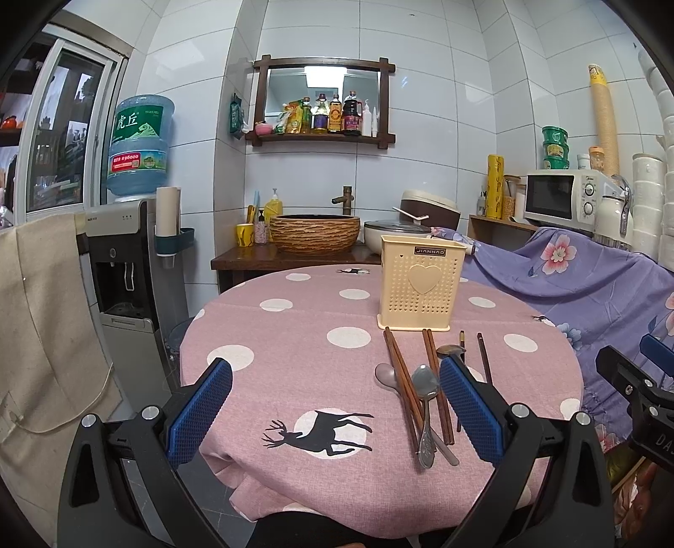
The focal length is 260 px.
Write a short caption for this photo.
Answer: Robot grippers at a kitchen table
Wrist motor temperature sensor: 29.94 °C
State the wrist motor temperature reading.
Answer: 29.94 °C
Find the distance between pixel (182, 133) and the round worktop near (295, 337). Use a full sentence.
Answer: The distance from pixel (182, 133) to the round worktop near (295, 337) is 0.983 m.
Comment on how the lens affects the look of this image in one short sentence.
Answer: The wide-angle lens bends straight lines and leaves dark, curved corners.
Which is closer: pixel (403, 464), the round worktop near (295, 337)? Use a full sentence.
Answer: When pixel (403, 464) and the round worktop near (295, 337) are compared by distance to the camera, the closer is pixel (403, 464).
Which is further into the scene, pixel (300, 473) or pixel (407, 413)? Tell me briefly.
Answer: For pixel (300, 473) versus pixel (407, 413), the deeper object is pixel (407, 413).
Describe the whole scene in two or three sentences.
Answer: A table with a pink cloth stands in a white-tiled kitchen, holding a cream basket with a heart design, along with chopsticks and spoons. Behind it are a woven basin with a tap, a framed mirror with a shelf of bottles, and a microwave. A water dispenser stands on the left, and black gripper jaws with blue pads reach in from the bottom.
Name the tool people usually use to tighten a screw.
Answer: A screwdriver
